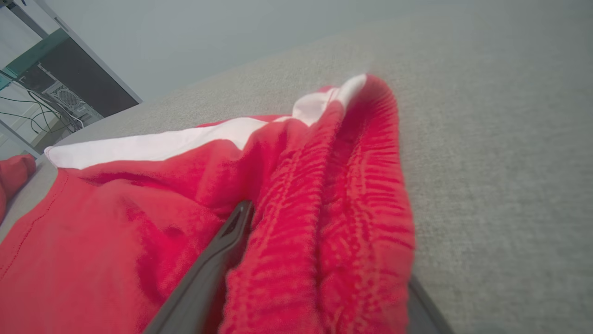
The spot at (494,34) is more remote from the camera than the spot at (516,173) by 5.7 cm.
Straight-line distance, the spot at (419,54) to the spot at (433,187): 10.9 cm.
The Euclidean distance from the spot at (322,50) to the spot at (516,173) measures 18.4 cm.
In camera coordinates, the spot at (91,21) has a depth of 49.8 cm.
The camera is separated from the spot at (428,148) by 9.9 cm.
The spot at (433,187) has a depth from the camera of 8.7 cm.
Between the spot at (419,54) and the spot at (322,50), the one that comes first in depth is the spot at (419,54).
